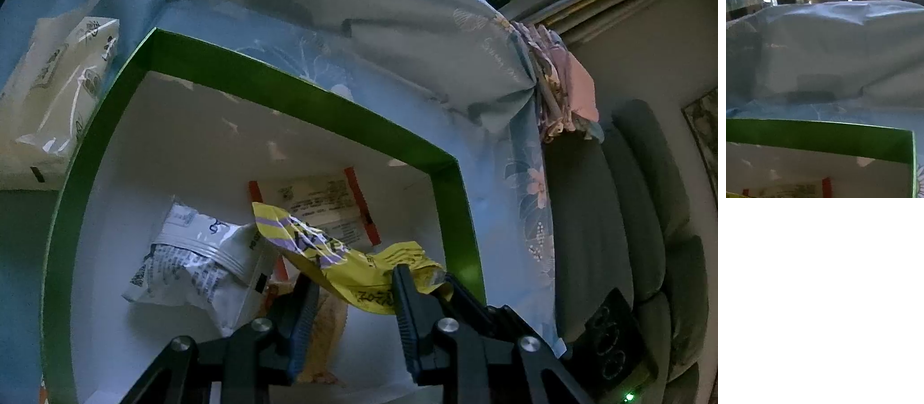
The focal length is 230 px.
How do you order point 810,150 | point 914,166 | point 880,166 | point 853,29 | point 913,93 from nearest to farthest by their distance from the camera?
point 914,166 < point 880,166 < point 810,150 < point 913,93 < point 853,29

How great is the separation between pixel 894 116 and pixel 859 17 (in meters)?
0.227

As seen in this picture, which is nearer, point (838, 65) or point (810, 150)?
point (810, 150)

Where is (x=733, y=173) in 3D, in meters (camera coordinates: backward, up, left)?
(-0.246, -0.085, 0.108)

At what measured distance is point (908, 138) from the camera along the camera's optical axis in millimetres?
188

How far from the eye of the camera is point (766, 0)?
3.794ft

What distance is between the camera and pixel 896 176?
0.633ft

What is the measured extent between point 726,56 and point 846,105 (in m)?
0.325

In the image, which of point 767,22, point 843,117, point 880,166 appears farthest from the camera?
point 767,22

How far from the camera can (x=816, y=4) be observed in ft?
1.774

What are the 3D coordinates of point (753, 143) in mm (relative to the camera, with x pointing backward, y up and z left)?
(-249, -49, 81)

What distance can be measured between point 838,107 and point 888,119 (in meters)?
0.088

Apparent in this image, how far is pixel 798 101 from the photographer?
1.418 ft

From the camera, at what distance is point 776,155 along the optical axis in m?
0.239

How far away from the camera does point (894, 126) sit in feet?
1.077

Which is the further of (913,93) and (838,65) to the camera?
(838,65)

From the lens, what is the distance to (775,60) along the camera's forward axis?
0.495 meters

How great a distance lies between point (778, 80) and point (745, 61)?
0.320 feet

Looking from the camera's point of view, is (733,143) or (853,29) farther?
(853,29)

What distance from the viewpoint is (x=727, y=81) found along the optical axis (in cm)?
51.9

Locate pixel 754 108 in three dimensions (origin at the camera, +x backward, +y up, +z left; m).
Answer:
(-0.431, -0.015, 0.133)

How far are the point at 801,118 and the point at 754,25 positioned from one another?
0.287 metres

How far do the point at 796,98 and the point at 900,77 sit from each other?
0.668ft
